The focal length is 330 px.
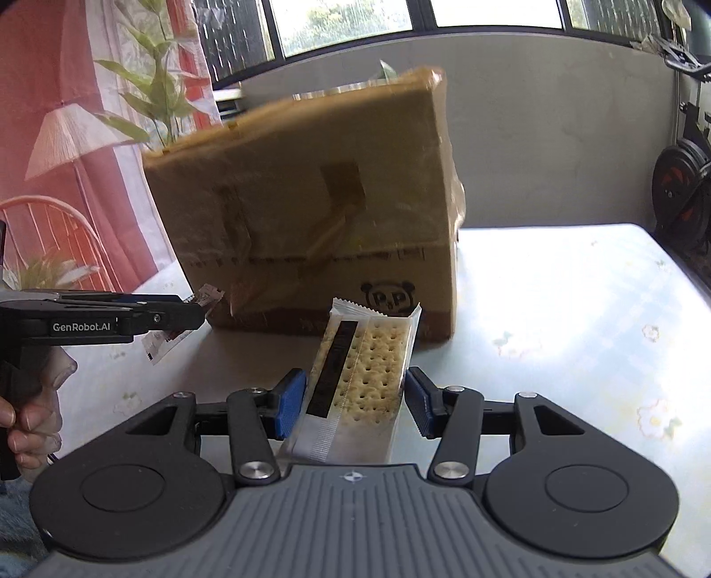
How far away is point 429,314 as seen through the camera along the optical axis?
283mm

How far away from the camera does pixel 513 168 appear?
1.366m

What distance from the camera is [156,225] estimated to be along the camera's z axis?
678mm

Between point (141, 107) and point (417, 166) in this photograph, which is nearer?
point (417, 166)

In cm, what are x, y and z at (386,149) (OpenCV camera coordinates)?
(2.3, -9.8, 21.1)

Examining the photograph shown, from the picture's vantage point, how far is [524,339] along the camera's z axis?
27.4cm

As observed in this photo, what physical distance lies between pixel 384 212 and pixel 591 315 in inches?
9.23

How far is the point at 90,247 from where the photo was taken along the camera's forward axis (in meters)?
0.514

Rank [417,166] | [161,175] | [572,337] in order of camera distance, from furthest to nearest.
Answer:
1. [161,175]
2. [572,337]
3. [417,166]

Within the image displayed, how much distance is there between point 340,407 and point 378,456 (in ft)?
0.084

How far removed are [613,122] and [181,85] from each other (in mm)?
1796

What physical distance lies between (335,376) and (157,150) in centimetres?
29.6

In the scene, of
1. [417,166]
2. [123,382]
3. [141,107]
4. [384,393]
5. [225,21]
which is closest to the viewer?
[384,393]

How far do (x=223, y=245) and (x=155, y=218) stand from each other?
51.9 cm

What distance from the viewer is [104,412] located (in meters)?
0.293

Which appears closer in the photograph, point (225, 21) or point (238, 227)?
point (238, 227)

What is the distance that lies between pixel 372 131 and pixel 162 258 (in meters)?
0.687

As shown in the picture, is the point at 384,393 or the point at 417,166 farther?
the point at 417,166

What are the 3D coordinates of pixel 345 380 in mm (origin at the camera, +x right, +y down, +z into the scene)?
(-3, 37, 139)

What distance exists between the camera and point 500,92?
1178 millimetres

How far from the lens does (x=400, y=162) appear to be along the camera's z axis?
8.45 inches

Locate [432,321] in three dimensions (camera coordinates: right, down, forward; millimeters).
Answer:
(70, 24, 286)

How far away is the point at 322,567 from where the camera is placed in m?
0.035
